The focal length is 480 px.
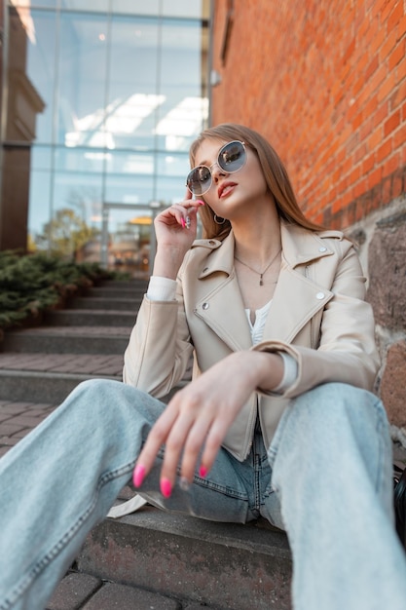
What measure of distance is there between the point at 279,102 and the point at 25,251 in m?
10.6

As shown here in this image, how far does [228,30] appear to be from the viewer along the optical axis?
884 centimetres

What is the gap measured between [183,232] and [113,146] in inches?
521

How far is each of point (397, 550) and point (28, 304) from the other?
17.6ft

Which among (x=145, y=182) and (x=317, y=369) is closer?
(x=317, y=369)

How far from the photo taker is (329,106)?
3357 mm

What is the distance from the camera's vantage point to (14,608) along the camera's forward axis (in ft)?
3.41

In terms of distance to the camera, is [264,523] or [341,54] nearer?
[264,523]

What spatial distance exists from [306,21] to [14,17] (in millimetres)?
13527

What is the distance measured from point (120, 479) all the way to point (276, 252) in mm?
1050

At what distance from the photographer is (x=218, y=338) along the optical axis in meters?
1.69

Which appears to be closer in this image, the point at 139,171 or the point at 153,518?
the point at 153,518

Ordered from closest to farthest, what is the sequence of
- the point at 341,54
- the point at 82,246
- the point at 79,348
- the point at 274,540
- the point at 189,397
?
1. the point at 189,397
2. the point at 274,540
3. the point at 341,54
4. the point at 79,348
5. the point at 82,246

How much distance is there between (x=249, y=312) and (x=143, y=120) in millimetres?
13758

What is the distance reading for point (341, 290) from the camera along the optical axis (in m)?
1.61

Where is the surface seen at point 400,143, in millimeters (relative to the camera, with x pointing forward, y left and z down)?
(2191, -902, -735)

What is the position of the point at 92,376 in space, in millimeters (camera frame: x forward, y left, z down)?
(3783, 867, 564)

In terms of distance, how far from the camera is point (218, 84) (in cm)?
1175

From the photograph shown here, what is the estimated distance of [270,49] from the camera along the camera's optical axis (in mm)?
5305

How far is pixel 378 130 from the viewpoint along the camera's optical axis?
2.47m

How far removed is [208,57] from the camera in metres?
13.9

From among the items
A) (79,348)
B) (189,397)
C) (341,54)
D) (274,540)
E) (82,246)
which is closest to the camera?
(189,397)

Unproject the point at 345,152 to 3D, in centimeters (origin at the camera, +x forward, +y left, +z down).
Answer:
(306, -91, -97)
